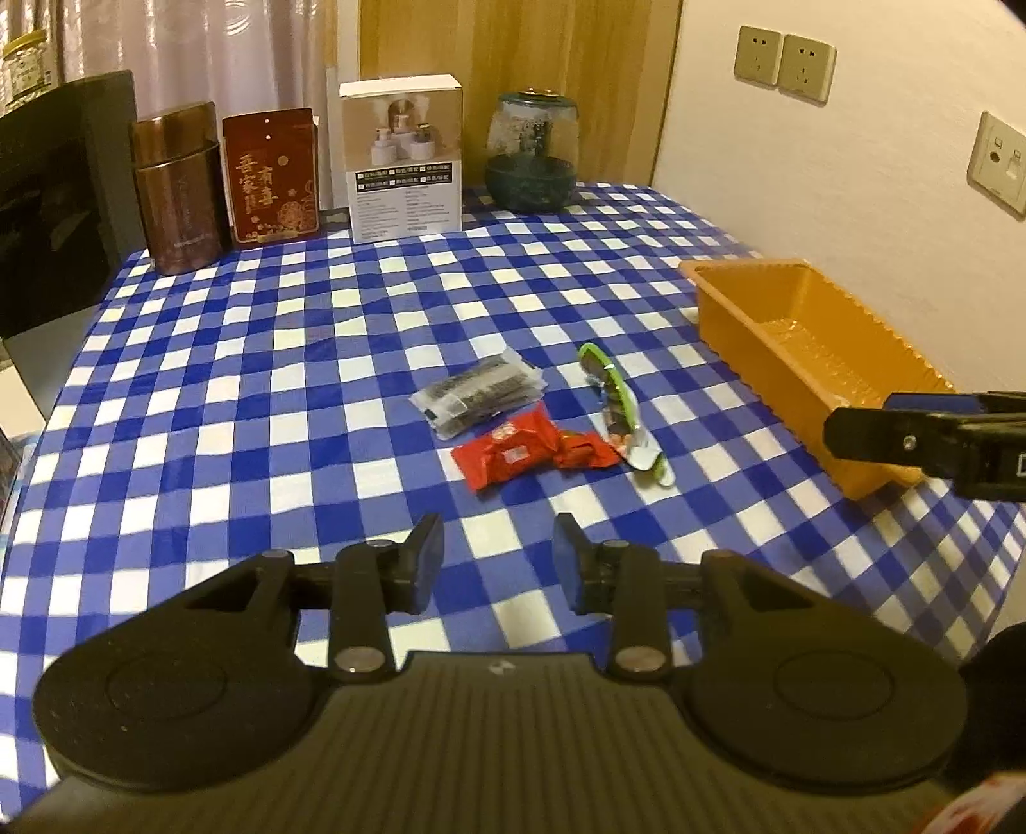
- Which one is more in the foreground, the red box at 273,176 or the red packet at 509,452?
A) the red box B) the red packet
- B) the red packet
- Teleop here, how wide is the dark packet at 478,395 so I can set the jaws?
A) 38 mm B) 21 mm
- A) 38 mm
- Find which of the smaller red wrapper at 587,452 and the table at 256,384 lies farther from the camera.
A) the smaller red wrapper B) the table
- B) the table
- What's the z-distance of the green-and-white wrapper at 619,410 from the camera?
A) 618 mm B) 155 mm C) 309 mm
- C) 309 mm
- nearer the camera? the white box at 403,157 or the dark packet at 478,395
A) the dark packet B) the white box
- A) the dark packet
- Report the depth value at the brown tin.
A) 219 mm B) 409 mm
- B) 409 mm
